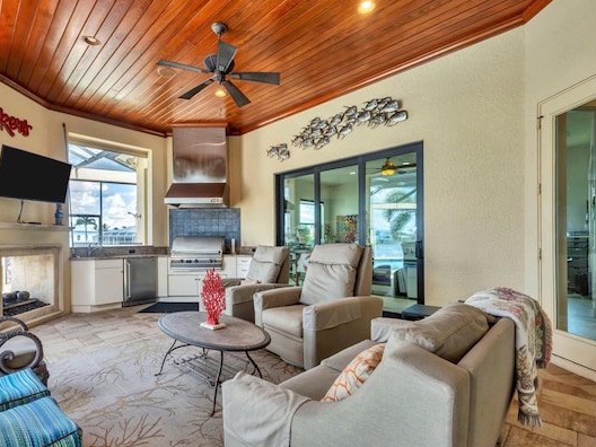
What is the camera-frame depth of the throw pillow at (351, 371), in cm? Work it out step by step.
Edges: (380, 343), (332, 402)
Actual size across the view: about 25.4 cm
Size in the image = sqrt((380 - 332)^2 + (402 - 343)^2) = 76 px
Focal length: about 320 px
Depth = focal length * actual size / size in the image = 320 * 25.4 / 76 = 106.9 cm
